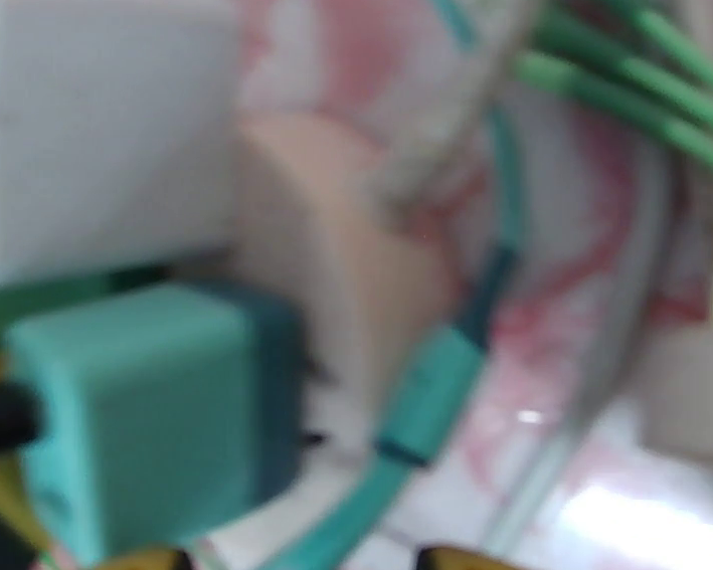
Prompt: In this picture, how far from the camera is the point at 213,471 (m)?
Response: about 0.105 m

Prompt: How far does the point at 410,336 lie from the point of view of this shot (m)?
Response: about 0.113 m

Prompt: Along the viewing direction, how far away is the point at 190,456 (m)?
Response: about 0.100 m

Prompt: What's the camera's distance to the point at 45,272 (m)?
Response: about 0.099 m

